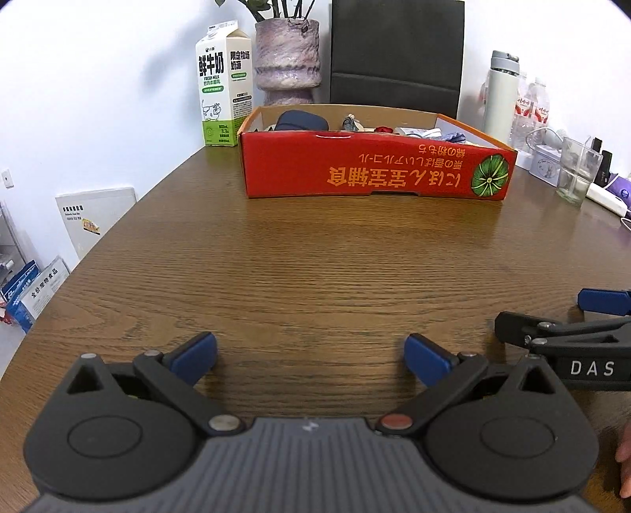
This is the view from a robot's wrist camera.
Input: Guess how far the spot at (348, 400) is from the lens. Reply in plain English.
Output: From the look of it, the spot at (348, 400) is 131 millimeters from the camera.
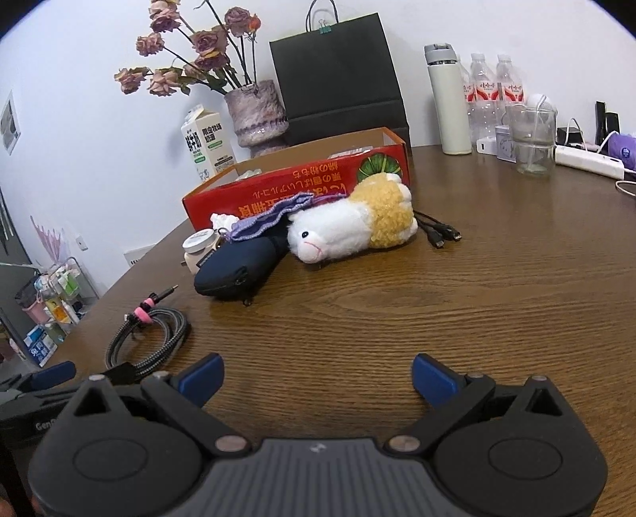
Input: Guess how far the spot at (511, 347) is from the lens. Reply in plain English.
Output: From the look of it, the spot at (511, 347) is 147 millimeters from the camera.
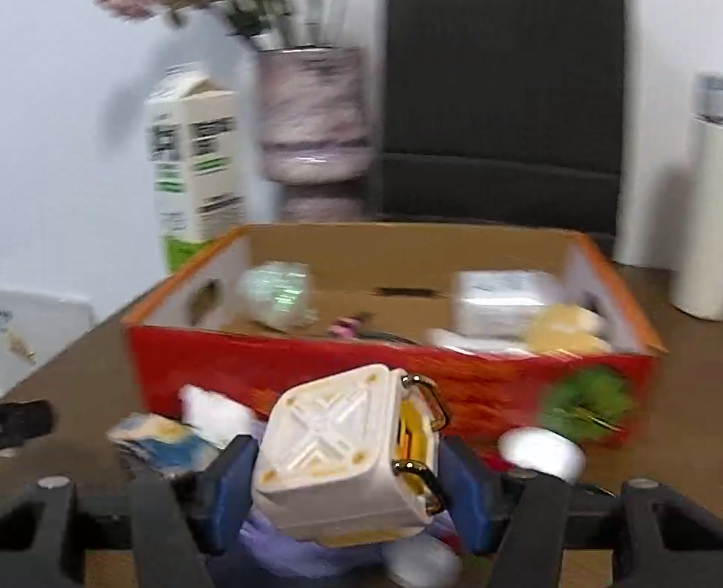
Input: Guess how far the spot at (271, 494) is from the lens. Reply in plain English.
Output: From the look of it, the spot at (271, 494) is 120 millimeters from the camera.
